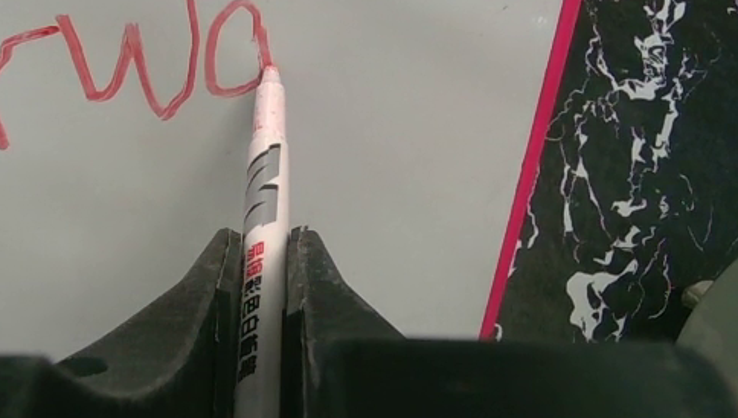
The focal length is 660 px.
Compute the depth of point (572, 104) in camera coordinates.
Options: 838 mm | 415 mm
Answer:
415 mm
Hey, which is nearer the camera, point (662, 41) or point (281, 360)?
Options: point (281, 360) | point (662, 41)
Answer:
point (281, 360)
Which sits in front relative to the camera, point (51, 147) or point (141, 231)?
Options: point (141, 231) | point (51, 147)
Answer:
point (51, 147)
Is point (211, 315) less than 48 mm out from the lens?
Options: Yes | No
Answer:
No
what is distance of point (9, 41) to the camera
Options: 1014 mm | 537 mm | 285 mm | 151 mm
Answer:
151 mm
